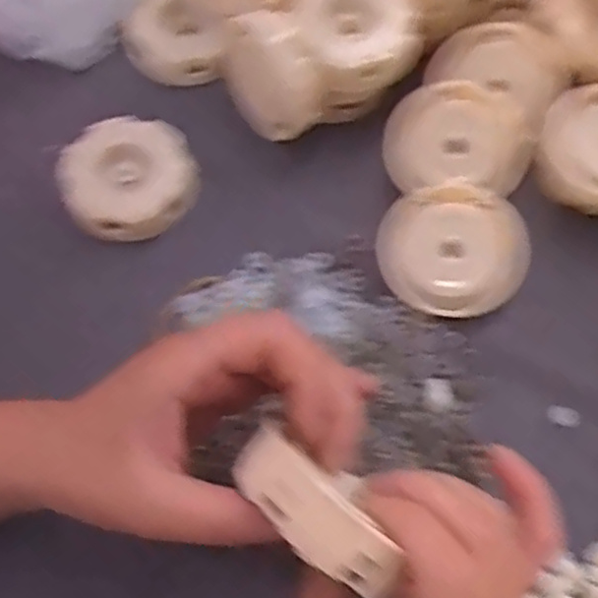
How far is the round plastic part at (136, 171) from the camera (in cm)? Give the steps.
Edge pixels: (55, 178), (200, 178)
Real size ≈ 8.1 cm
Size in pixels = 200 - 55 = 145 px
Focal length ≈ 740 px
Distance = focal length * real size / size in pixels = 740 * 8.1 / 145 = 41.3 cm
